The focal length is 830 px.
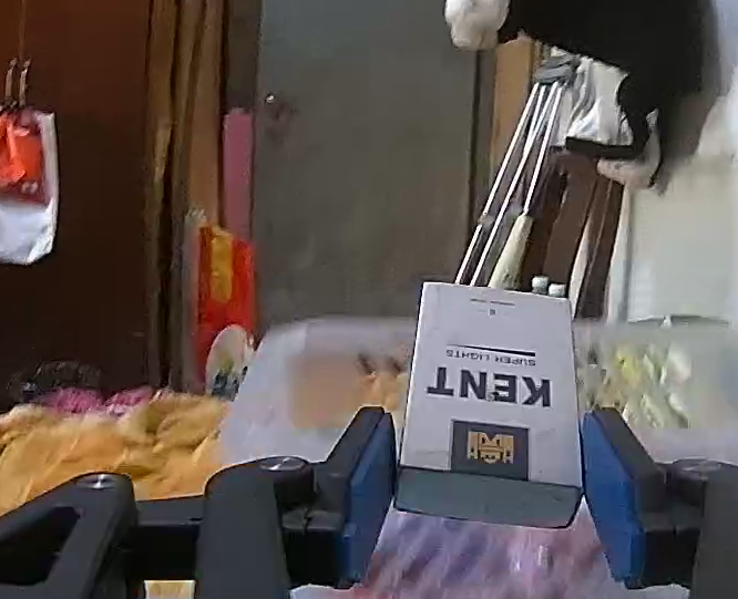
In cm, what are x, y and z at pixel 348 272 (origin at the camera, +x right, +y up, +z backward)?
(-7.2, 9.1, -286.9)

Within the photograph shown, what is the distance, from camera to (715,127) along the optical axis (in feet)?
4.419

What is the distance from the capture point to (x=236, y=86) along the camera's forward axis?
2.745 metres

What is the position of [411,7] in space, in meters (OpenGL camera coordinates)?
(0.133, 1.010, -2.736)

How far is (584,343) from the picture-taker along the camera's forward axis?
0.455 m

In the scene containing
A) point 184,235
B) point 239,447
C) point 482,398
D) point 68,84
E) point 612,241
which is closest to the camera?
point 482,398

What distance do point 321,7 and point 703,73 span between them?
1.630 meters

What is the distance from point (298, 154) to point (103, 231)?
73.8 centimetres

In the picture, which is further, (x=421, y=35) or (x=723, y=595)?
(x=421, y=35)

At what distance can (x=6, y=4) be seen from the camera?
219.9 centimetres

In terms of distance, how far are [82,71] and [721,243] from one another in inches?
72.48

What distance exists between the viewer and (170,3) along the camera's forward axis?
2475 millimetres

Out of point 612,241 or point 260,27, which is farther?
point 260,27

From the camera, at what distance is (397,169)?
9.324 feet

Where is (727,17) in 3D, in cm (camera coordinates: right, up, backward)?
(62.1, 49.5, -128.7)

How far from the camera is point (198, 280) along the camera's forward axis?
262.6cm

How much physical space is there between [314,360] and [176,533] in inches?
13.54

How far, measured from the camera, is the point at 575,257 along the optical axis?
1785 millimetres

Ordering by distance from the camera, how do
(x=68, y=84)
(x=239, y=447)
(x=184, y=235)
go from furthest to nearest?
(x=184, y=235), (x=68, y=84), (x=239, y=447)

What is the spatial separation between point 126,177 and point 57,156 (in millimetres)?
226

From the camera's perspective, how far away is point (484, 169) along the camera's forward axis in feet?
9.366

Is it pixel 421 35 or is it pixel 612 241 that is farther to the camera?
pixel 421 35

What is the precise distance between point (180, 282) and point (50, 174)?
1.867 ft
